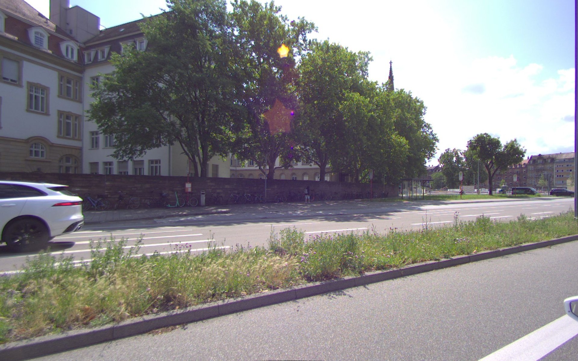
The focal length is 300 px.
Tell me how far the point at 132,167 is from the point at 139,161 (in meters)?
1.22

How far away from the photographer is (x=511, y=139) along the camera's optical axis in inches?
2028

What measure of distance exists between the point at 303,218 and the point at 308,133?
335 inches

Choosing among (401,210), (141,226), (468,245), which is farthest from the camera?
(401,210)

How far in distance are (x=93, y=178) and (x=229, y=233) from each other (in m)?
14.8

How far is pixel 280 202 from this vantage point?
25.6m

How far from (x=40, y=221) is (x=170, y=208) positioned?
38.5 feet

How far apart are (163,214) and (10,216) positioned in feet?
32.3

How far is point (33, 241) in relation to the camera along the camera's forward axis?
279 inches

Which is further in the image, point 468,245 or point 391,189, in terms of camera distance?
point 391,189

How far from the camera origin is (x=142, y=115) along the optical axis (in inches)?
687

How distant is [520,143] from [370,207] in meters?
44.2

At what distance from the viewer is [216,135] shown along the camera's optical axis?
27.5 metres

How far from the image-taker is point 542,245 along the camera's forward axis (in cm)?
729

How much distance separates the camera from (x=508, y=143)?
51.6 meters

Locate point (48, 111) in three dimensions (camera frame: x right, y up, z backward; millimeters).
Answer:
(-26245, 7394, -32085)

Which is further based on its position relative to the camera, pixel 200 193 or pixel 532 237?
pixel 200 193

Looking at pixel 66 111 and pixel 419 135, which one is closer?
pixel 66 111

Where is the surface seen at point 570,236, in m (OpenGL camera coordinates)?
(8.12, -1.50, -8.62)

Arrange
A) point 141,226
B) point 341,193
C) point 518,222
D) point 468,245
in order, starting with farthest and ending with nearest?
point 341,193 > point 141,226 > point 518,222 > point 468,245

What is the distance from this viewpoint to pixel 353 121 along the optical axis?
24.7 m

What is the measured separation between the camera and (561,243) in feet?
25.0

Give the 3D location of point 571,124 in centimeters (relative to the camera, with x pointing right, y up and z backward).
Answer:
(1158, 229, -1224)
